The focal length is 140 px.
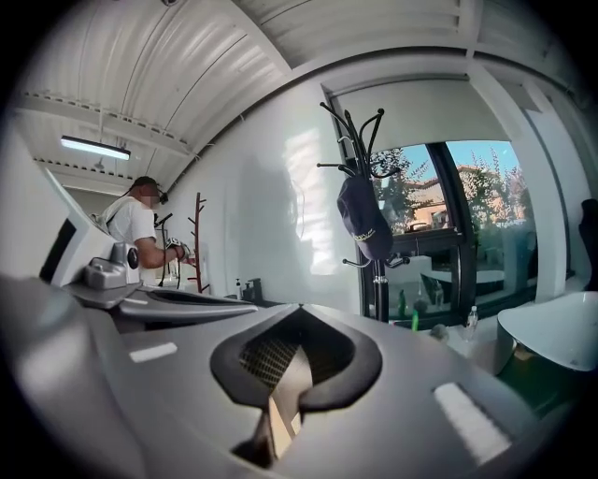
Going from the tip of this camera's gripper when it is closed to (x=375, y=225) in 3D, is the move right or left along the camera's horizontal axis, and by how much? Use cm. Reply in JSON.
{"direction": "right", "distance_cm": 22.9}

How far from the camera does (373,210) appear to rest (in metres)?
0.39

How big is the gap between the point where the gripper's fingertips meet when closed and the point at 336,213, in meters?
0.72

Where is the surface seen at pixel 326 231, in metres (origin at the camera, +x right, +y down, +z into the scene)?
(0.148, -0.030, 0.796)

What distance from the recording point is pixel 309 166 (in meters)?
0.88

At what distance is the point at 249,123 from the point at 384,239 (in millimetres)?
1713

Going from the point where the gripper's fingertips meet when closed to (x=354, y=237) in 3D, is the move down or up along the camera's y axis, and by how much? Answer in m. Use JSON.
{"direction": "up", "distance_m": 0.052}

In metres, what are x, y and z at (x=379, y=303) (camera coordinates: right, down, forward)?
(0.277, 0.234, 0.430)

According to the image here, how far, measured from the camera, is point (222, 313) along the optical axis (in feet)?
0.29

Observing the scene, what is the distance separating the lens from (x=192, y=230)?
5.375 ft

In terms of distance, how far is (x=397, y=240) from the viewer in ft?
2.71

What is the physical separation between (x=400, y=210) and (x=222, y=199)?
5.106 feet

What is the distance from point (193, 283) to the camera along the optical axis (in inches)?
46.71

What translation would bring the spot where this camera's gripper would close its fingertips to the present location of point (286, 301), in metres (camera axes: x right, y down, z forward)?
(-0.088, 0.377, 0.778)

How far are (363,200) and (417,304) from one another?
0.88 meters

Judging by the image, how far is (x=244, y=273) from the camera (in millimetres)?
1084

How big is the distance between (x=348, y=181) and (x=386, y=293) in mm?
399

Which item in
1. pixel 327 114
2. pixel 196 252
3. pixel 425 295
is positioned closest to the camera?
pixel 425 295

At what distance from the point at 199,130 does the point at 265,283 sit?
2228mm

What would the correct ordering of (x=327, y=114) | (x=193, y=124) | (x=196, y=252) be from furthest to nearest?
(x=193, y=124) > (x=196, y=252) > (x=327, y=114)

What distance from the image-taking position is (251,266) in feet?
3.43

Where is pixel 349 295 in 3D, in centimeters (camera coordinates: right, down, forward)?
(26.6, 31.5, 70.8)

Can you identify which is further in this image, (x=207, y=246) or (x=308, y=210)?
(x=207, y=246)

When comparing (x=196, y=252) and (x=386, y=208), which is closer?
(x=386, y=208)

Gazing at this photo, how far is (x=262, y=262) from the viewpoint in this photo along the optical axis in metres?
1.00

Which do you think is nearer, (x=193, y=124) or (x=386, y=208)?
(x=386, y=208)

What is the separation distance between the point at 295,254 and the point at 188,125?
228.6 centimetres
